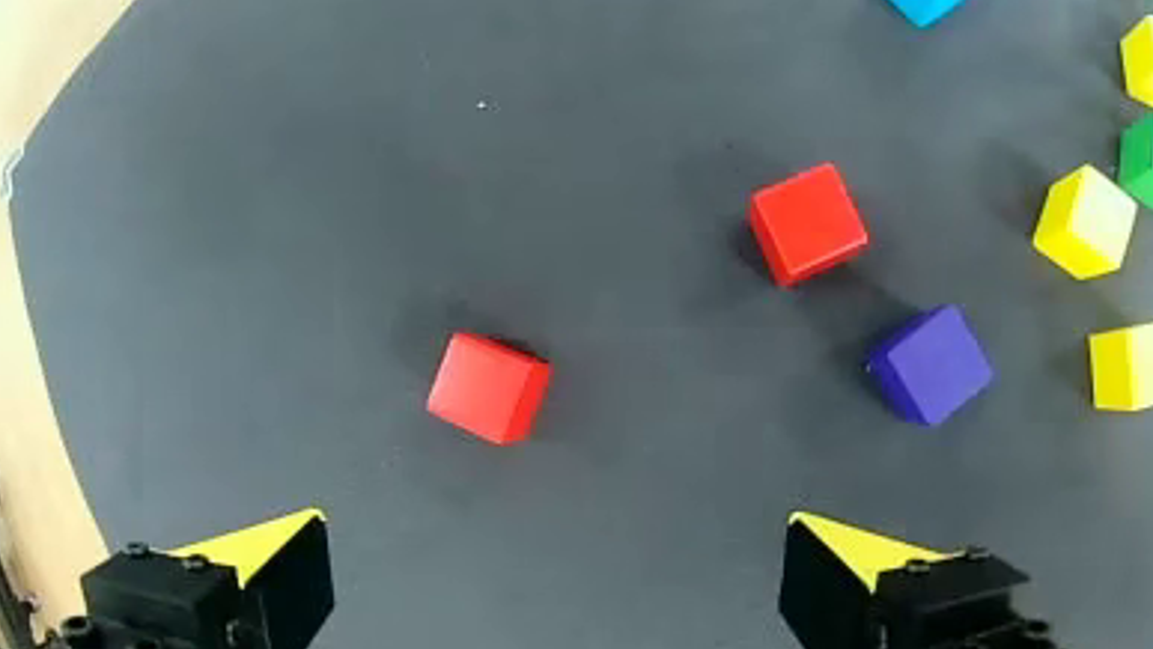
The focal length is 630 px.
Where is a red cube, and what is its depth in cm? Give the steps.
Location: (487, 391)
Endpoints: (472, 432), (505, 345)
Size in pixels = √((505 - 472)² + (432 - 345)²) = 93 px
Physical size ≈ 3.2 cm
Depth = focal length · physical size / size in pixels = 630 · 3.2 / 93 = 21.7 cm
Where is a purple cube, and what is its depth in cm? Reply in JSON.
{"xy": [931, 367], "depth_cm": 17.5}
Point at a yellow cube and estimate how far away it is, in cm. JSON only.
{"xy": [1082, 233], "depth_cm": 16.5}
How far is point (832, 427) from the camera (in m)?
0.208
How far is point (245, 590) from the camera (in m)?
0.074
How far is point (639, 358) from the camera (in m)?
0.228
